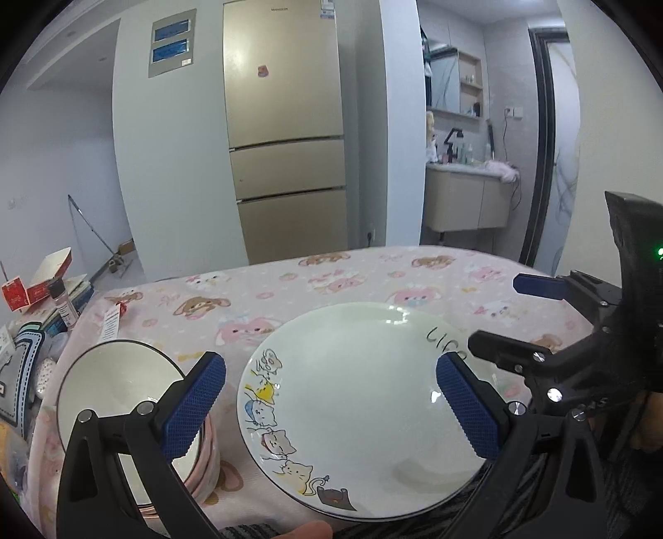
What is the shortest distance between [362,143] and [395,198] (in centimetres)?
48.2

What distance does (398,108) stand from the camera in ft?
3.51

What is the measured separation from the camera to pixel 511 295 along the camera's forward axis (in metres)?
0.34

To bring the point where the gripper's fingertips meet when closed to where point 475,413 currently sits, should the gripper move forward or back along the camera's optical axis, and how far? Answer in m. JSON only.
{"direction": "back", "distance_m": 0.061}

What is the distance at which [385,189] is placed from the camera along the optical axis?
4.317 feet

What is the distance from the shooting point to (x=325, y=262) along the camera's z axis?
466mm

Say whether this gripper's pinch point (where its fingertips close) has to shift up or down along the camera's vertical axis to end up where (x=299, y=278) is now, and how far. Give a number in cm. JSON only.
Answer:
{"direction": "up", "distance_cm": 3.6}

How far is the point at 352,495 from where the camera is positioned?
11.6cm

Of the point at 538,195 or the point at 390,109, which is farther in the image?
the point at 538,195

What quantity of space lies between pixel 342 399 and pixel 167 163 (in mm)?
1771

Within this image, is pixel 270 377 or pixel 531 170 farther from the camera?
pixel 531 170

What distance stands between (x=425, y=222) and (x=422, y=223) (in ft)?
0.07

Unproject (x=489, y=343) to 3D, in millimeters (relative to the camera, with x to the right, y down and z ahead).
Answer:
(93, 38, 126)

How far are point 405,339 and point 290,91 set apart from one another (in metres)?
1.12

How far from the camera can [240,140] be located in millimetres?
944

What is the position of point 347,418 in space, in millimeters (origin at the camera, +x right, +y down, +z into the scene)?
(13, 118, 194)

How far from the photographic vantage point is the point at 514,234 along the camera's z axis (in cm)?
168.6

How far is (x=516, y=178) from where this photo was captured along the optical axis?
4.547 ft

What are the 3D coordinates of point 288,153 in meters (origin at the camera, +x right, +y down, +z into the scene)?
(-0.190, -0.562, 1.023)

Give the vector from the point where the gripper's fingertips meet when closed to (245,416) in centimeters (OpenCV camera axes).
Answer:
(-6.0, 6.1, 2.3)

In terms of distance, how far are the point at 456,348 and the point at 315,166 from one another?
3.490 feet

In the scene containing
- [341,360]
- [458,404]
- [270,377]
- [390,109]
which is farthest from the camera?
[390,109]

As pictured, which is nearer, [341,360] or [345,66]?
[341,360]

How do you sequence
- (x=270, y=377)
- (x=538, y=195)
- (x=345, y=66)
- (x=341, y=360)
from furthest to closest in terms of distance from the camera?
1. (x=538, y=195)
2. (x=345, y=66)
3. (x=341, y=360)
4. (x=270, y=377)

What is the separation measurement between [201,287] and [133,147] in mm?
1606

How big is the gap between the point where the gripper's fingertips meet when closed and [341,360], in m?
0.12

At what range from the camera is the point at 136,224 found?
1.42 m
